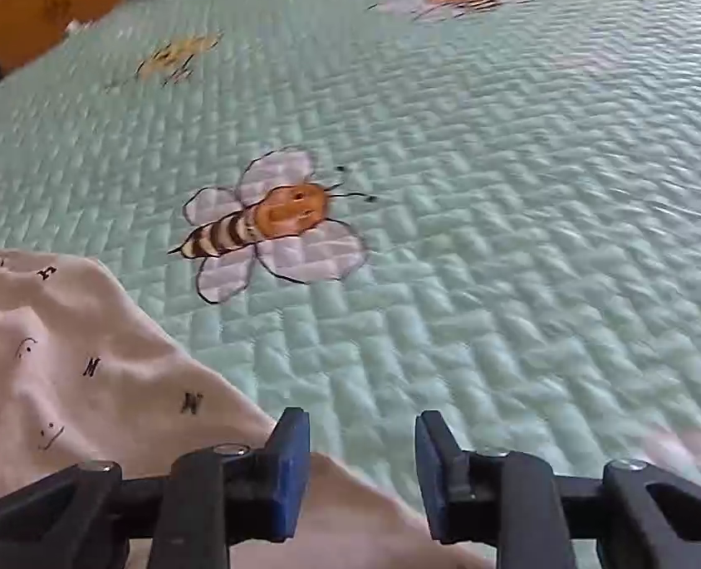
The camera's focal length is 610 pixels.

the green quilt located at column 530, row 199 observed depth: 33.4 cm
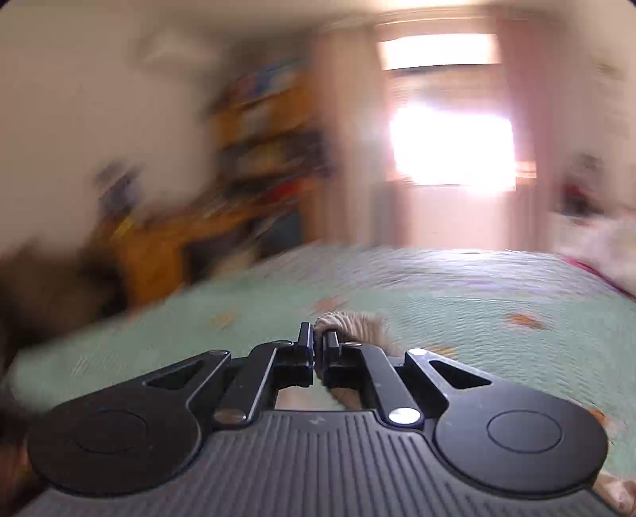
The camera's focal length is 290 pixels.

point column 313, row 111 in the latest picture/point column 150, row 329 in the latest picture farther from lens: point column 313, row 111 in the latest picture
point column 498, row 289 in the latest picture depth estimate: 86.2 cm
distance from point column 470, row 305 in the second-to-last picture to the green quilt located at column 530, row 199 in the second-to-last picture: 8.9 cm
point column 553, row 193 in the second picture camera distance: 177.9 cm
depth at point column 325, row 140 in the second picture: 237.8 cm
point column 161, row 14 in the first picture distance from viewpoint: 78.4 cm
